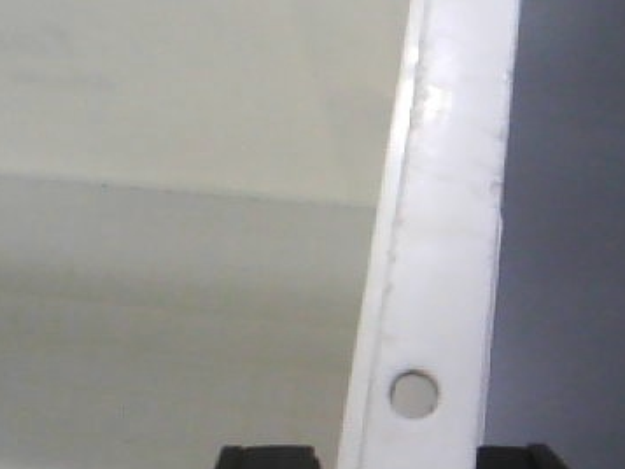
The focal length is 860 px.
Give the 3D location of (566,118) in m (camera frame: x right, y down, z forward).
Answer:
(0.402, -0.185, 1.359)

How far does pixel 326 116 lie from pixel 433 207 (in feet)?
0.617

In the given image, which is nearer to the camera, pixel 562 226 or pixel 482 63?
pixel 482 63

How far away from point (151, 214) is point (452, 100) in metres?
0.263

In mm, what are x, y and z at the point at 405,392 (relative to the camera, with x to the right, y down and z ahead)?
(12, 21, 112)

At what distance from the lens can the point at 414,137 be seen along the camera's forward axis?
0.444 ft

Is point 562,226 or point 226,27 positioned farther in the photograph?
point 562,226

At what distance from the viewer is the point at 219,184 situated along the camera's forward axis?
1.230 ft

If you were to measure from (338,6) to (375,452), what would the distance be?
188 mm

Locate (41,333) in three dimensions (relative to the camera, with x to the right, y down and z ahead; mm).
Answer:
(-112, 42, 370)

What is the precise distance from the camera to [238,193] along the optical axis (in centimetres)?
37.8

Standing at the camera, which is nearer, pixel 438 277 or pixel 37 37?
pixel 438 277

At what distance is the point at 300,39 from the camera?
28.1cm

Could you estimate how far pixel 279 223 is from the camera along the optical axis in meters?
0.373

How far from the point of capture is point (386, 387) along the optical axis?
0.113 meters

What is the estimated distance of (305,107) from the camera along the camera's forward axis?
12.25 inches

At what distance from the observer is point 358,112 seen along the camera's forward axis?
12.06 inches

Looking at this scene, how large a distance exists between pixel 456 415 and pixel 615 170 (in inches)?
50.25

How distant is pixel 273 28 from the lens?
280mm

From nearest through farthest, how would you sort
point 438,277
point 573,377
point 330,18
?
1. point 438,277
2. point 330,18
3. point 573,377

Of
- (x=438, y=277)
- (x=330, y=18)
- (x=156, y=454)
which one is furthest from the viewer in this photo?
(x=156, y=454)

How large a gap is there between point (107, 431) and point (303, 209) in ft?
0.395

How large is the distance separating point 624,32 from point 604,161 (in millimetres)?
266
